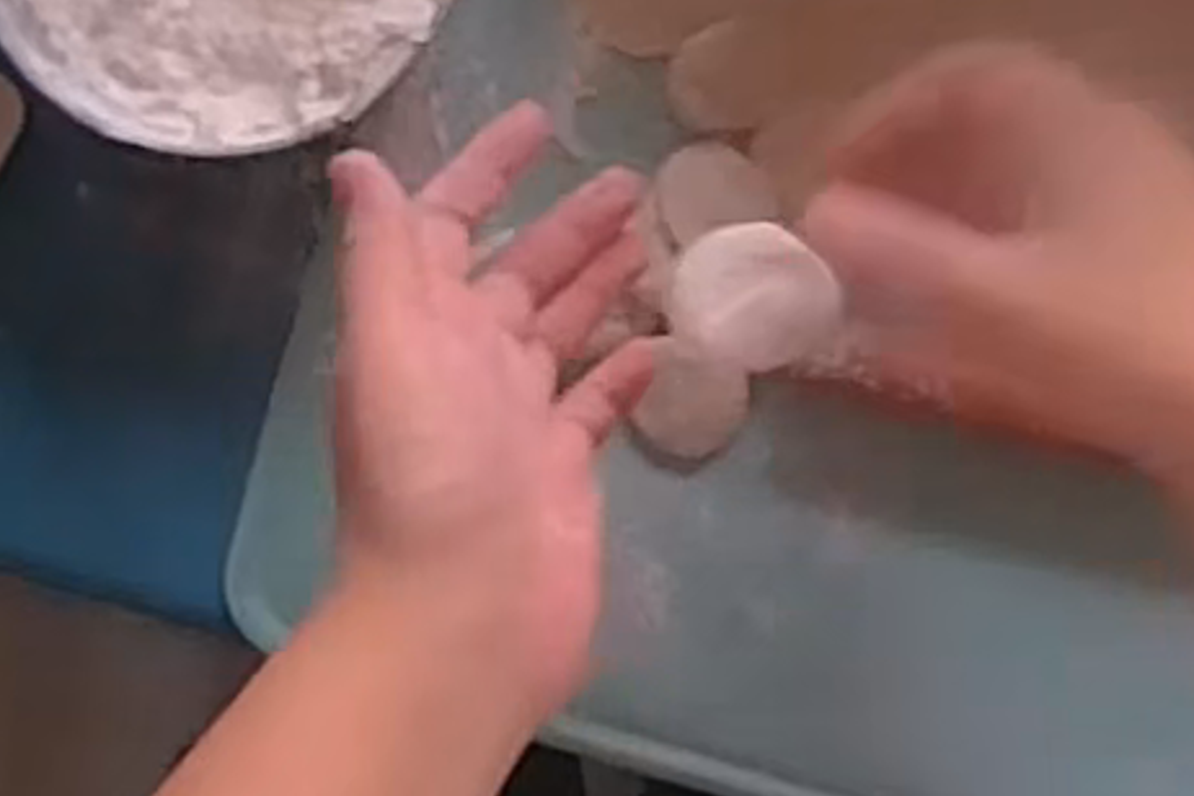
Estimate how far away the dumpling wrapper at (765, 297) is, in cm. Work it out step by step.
Edges: (663, 303), (845, 303)
Physical span ≈ 4.4 cm
Span in the image = 845 - 663 = 182 px
Focal length ≈ 1740 px
Distance = focal length · physical span / span in the image = 1740 · 4.4 / 182 = 42.1 cm
